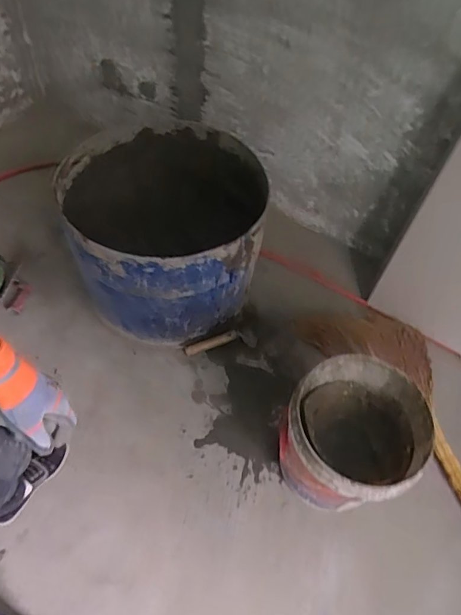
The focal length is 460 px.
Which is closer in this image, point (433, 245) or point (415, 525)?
point (415, 525)

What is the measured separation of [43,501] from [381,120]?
1336mm

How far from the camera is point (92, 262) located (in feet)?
3.719

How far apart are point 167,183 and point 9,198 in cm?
61.2

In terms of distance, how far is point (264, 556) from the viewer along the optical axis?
116.1cm

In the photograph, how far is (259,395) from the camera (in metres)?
1.477

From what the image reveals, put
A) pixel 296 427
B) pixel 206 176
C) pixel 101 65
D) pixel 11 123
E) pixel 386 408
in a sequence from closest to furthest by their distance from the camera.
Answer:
pixel 296 427, pixel 386 408, pixel 206 176, pixel 101 65, pixel 11 123

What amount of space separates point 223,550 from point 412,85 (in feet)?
4.029

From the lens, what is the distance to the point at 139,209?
4.886 feet

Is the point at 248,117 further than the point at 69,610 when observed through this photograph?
Yes

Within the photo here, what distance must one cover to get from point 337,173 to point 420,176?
0.259 m

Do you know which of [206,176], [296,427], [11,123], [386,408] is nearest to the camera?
[296,427]

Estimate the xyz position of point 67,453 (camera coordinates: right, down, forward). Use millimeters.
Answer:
(-433, 386, 1229)

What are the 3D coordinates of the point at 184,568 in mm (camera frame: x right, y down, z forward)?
(-113, 640, 1150)

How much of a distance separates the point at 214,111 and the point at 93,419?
1.040m

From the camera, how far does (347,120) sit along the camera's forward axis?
1.282 metres

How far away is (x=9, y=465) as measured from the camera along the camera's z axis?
773 millimetres

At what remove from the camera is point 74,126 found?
6.065ft

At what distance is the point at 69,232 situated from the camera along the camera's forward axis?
113.8 cm

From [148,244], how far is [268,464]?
30.74 inches

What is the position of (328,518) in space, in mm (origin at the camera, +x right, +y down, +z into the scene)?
(251, 540, 1204)

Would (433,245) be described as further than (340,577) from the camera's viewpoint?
Yes

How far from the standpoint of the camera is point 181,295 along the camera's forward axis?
1197 millimetres
